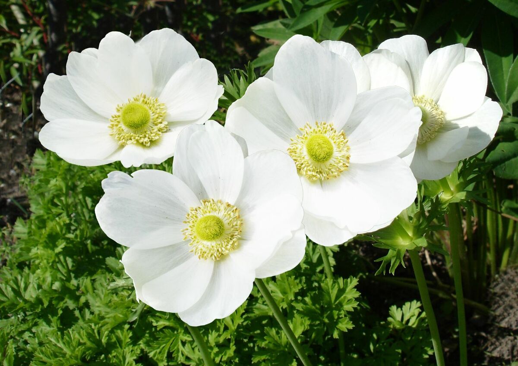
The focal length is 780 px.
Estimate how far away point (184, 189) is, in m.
0.279
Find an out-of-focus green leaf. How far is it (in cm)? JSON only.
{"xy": [497, 51], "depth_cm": 44.1}
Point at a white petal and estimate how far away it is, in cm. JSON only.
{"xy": [144, 209], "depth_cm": 27.7}
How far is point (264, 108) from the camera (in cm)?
28.6
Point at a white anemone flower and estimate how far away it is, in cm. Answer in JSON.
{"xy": [332, 137], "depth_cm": 29.2}
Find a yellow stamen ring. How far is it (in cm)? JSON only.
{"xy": [320, 151], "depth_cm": 28.6}
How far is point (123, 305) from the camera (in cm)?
42.3
